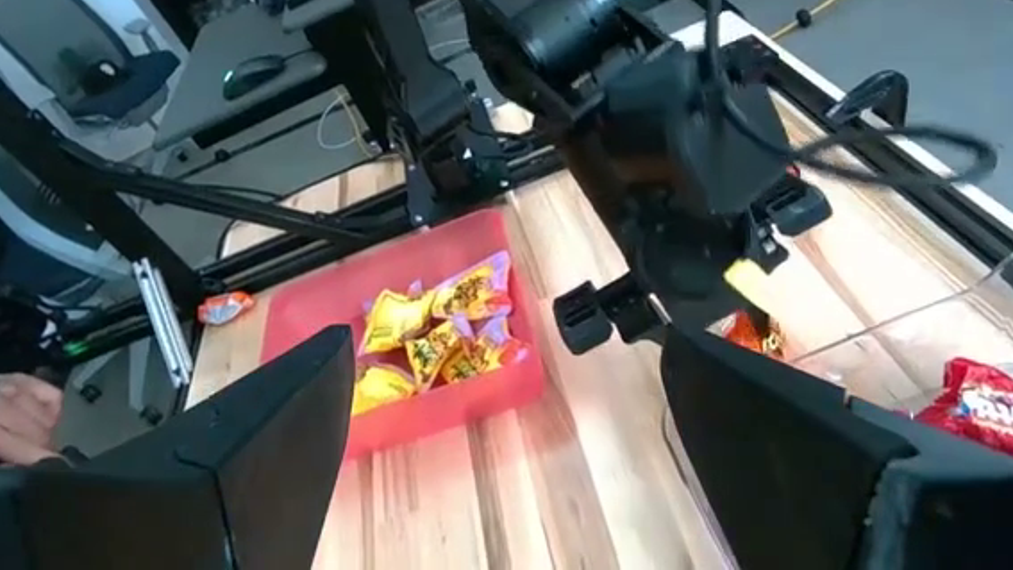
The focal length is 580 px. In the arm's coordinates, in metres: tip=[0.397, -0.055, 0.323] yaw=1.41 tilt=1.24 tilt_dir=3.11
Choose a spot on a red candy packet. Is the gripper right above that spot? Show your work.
Red candy packet: at (976, 410)
Where the gripper would land: below the image
Error right in the image: about 0.195 m
Error up in the image: about 0.122 m
Image right, in the arm's axes = (cos(yaw), sin(yaw)) = (cos(1.41), sin(1.41)) = (0.160, 0.987)
Image up, in the arm's axes = (-sin(yaw), cos(yaw)) = (-0.987, 0.160)
Move = error right * image right + error up * image up = 0.195 * (0.160, 0.987) + 0.122 * (-0.987, 0.160) = (-0.089, 0.212) m
Target = tip + move = (0.397, -0.055) + (-0.089, 0.212) = (0.308, 0.157) m
Distance to move = sqrt((-0.089)^2 + 0.212^2) = 0.230 m
Lined up (within 0.02 m)? 0.230 >= 0.02, so no
